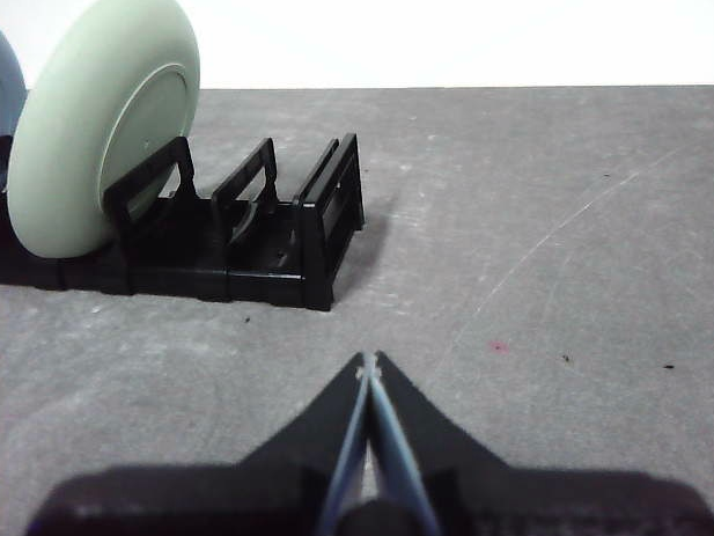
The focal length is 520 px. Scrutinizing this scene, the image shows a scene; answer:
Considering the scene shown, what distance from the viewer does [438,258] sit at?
38.4 centimetres

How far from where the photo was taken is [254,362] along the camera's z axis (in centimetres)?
31.0

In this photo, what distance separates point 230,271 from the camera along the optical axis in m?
0.356

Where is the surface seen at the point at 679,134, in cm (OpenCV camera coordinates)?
(33.3, -13.8, 53.2)

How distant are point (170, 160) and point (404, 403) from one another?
0.357 meters

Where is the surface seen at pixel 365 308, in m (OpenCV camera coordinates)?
(0.005, 0.027, 0.344)

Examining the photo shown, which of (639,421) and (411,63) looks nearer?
(639,421)

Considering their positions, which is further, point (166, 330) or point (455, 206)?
point (455, 206)

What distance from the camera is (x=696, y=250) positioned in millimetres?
365

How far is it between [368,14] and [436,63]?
11.4 centimetres

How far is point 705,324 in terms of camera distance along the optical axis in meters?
0.303

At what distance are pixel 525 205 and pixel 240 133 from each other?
36.9 centimetres

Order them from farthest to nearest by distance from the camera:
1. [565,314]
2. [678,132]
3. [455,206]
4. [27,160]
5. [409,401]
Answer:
[678,132]
[455,206]
[565,314]
[27,160]
[409,401]

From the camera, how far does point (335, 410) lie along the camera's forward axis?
9.7 cm

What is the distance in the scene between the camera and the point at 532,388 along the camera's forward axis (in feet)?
0.905

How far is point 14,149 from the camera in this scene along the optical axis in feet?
0.912

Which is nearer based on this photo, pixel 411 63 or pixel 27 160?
pixel 27 160

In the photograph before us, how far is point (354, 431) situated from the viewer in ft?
0.324

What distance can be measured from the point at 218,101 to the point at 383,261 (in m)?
0.488

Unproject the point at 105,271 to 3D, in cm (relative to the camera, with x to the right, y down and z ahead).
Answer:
(-17.5, 0.2, 37.0)

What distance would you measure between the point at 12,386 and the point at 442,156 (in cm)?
41.3

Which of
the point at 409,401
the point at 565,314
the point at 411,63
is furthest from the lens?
the point at 411,63

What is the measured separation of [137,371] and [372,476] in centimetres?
15.7
